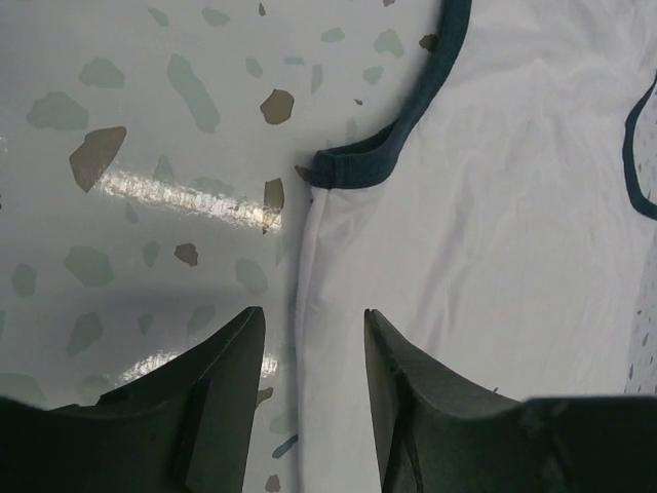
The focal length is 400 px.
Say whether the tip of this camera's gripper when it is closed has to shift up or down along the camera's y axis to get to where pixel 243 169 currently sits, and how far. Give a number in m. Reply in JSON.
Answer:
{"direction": "up", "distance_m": 0.060}

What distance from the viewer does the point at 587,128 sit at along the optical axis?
0.370 meters

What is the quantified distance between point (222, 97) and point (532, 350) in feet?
1.067

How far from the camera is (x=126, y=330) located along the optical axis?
0.521ft

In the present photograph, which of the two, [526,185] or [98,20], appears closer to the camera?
[98,20]

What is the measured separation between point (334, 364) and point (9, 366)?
143 mm

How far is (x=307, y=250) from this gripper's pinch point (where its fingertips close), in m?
0.062

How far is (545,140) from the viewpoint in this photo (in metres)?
0.328

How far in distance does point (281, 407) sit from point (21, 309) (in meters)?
0.122

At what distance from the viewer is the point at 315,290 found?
210mm

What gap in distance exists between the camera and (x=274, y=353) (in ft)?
0.653

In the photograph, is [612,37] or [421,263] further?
[612,37]

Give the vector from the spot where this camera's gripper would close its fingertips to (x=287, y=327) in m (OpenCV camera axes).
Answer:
(-0.016, 0.015, 0.054)

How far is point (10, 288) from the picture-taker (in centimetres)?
13.6

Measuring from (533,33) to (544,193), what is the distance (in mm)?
125

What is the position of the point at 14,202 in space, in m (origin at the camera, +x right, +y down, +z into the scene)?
(-0.109, -0.016, 0.134)

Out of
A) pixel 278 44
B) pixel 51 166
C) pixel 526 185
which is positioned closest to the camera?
pixel 51 166

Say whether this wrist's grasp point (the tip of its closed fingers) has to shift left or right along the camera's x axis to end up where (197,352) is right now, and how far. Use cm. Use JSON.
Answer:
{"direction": "left", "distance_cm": 2.5}

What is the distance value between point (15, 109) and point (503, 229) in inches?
11.56

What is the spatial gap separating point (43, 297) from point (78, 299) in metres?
0.011

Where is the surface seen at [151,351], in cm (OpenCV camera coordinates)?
(-7.6, 4.2, 16.5)

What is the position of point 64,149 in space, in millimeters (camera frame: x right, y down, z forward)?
(-96, -36, 141)

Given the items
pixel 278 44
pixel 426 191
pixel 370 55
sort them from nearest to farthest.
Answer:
pixel 278 44
pixel 370 55
pixel 426 191

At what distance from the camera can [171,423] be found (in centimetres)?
6.0

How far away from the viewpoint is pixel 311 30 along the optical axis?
0.632 feet

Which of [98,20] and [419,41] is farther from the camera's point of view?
[419,41]

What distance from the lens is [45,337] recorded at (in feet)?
0.469
